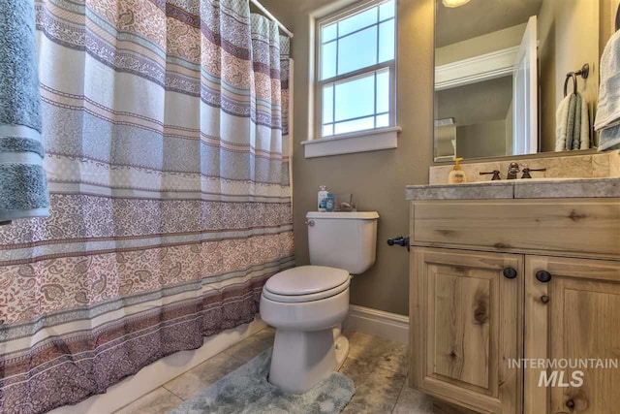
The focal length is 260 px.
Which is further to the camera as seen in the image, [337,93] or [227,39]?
[337,93]

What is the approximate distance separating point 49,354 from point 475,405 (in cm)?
133

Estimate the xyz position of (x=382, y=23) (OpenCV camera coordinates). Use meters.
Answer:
(0.45, -1.15, 1.63)

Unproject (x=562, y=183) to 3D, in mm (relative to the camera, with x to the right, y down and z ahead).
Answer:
(696, -64, 718)

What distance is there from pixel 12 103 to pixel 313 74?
64.2 inches

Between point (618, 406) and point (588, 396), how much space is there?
0.06m

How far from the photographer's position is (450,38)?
1348 millimetres

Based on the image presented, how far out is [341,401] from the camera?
985 mm

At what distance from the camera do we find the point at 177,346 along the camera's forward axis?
1127 millimetres

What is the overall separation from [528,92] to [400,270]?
41.1 inches

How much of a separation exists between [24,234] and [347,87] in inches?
67.6

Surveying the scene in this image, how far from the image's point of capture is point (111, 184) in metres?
0.94

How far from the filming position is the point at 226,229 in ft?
4.43

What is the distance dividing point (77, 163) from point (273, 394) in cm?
109

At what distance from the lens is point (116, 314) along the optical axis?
933 millimetres

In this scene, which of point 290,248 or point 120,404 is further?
point 290,248

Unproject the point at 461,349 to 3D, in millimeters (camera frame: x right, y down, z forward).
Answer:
(492, 462, 844)

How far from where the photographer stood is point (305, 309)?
0.98 m

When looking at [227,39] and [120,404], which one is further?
[227,39]

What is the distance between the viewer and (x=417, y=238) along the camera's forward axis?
92 cm

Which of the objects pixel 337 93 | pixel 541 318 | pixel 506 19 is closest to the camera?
pixel 541 318

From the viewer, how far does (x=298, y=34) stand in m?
1.81

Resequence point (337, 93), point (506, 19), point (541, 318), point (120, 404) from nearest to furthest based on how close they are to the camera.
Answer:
point (541, 318), point (120, 404), point (506, 19), point (337, 93)
